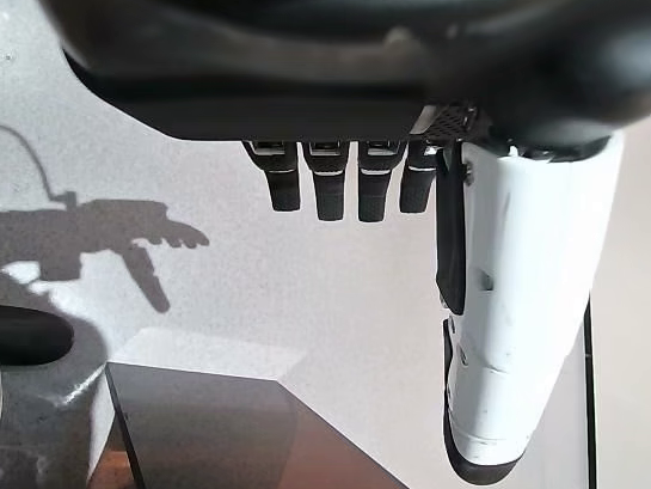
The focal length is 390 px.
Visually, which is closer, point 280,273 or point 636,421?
point 280,273

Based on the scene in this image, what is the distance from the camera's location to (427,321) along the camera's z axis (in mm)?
954

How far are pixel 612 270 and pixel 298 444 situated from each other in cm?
148.2

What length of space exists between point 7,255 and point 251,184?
1.160 ft

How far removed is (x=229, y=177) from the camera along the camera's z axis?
697 millimetres

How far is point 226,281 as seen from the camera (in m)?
0.673

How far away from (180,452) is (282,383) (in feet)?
1.182

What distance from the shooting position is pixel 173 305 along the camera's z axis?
620mm

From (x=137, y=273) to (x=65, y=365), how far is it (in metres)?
0.145

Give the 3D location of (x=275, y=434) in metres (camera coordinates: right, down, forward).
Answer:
(-0.058, 0.221, 0.457)

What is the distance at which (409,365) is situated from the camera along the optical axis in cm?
90.1

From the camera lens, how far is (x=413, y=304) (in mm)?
934

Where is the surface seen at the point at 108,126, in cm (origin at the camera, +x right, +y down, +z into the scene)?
(-31.9, -17.5, 59.7)

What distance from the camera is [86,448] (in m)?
0.530

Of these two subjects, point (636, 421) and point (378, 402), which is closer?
point (378, 402)

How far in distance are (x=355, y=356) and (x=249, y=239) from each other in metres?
0.335

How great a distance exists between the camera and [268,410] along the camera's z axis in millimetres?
531

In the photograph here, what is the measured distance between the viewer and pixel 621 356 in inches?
53.33

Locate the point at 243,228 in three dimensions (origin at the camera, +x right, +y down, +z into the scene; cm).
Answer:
(-14.5, -2.7, 69.9)

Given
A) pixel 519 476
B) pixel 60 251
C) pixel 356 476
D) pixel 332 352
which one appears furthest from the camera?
pixel 519 476

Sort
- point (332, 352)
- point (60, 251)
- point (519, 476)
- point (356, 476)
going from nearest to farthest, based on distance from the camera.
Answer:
1. point (356, 476)
2. point (60, 251)
3. point (332, 352)
4. point (519, 476)

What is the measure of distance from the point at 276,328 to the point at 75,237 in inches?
13.35
